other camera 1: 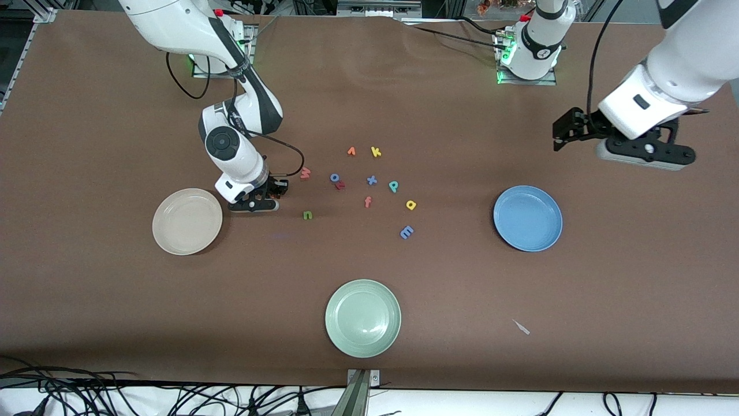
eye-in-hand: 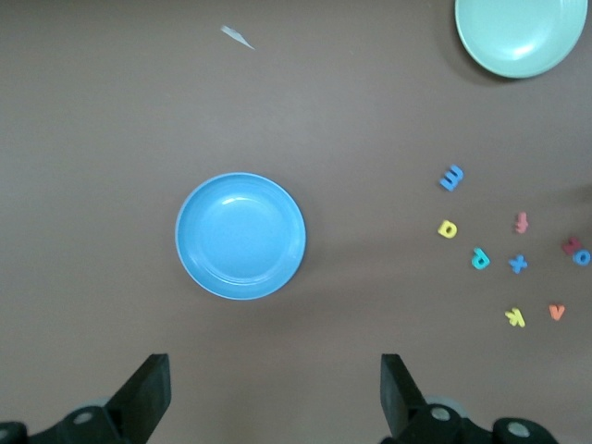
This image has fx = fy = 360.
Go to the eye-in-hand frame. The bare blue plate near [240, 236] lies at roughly 568 mm from the camera.
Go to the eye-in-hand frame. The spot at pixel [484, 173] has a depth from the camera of 578 mm.
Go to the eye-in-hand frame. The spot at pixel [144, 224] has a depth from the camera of 565 mm.
